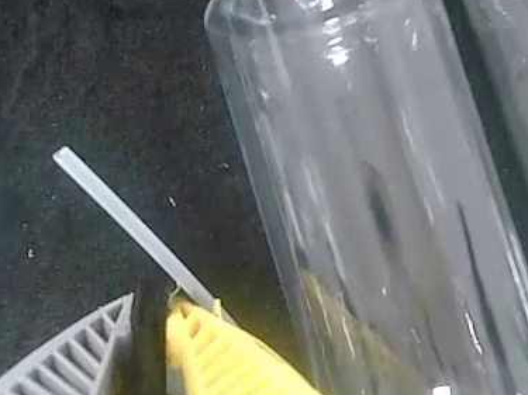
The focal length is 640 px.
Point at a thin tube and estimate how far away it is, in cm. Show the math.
Position in the image: (131, 224)
Edges: (57, 150), (215, 307)
Size in the image = √((215 − 57)² + (307 − 150)²) = 223 px
True size ≈ 5.0 cm
Depth = focal length × true size / size in the image = 640 × 5.0 / 223 = 14.3 cm
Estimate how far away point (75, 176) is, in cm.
14.4
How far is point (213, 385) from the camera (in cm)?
10.4
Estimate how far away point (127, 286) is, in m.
0.141
